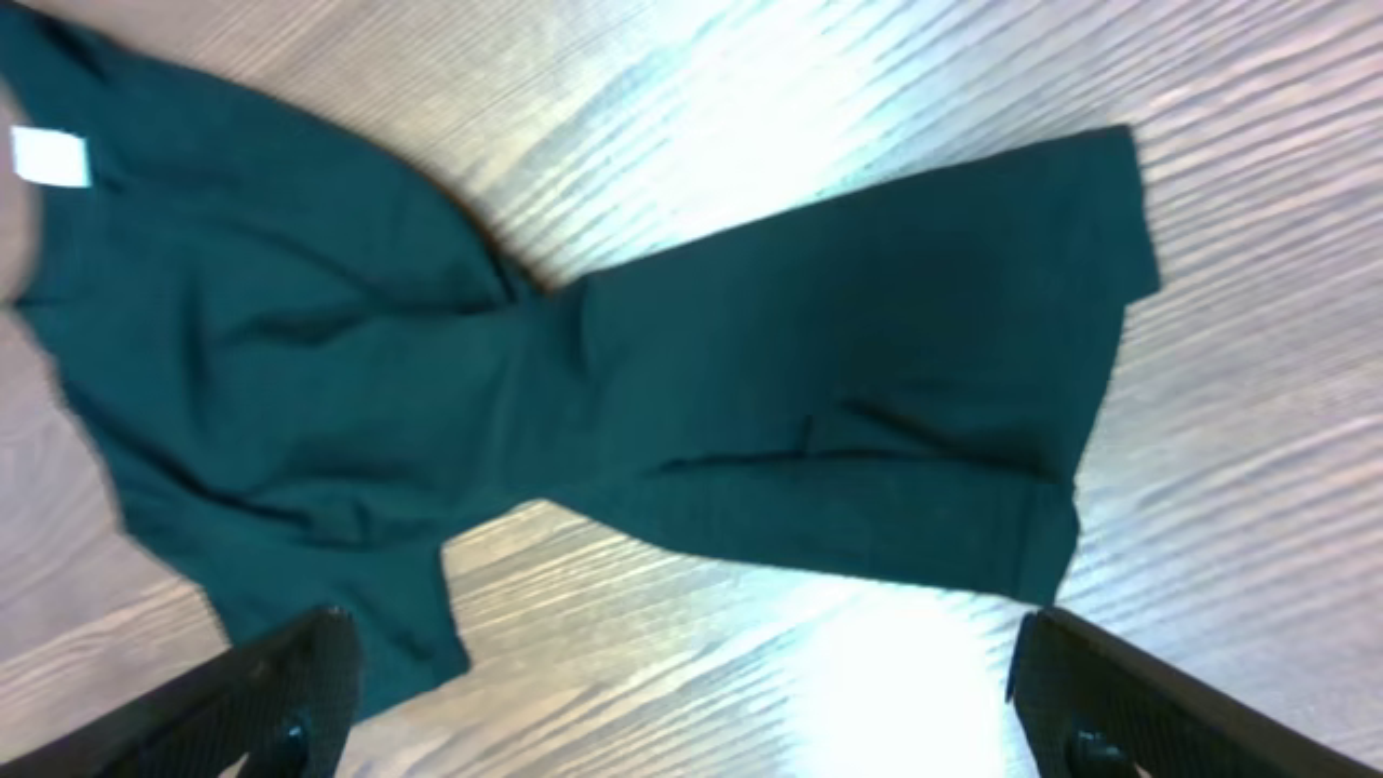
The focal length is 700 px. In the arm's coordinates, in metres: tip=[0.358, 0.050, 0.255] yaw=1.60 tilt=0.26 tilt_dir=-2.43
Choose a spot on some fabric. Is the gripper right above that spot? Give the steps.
Fabric: at (800, 396)
Spot straight below the gripper: (777, 342)
Offset right in the image ≈ 0.012 m
Offset up in the image ≈ -0.026 m
Image right, in the arm's axes = (cos(yaw), sin(yaw)) = (cos(1.60), sin(1.60)) = (-0.029, 1.000)
Image up, in the arm's axes = (-sin(yaw), cos(yaw)) = (-1.000, -0.029)
Move = offset right × image right + offset up × image up = 0.012 × (-0.029, 1.000) + (-0.026) × (-1.000, -0.029) = (0.026, 0.013) m
Target = tip + move = (0.358, 0.050) + (0.026, 0.013) = (0.384, 0.063) m
Distance to move = √(0.026² + 0.013²) = 0.029 m
Lined up (within 0.02 m)? 0.029 ≥ 0.02, so no
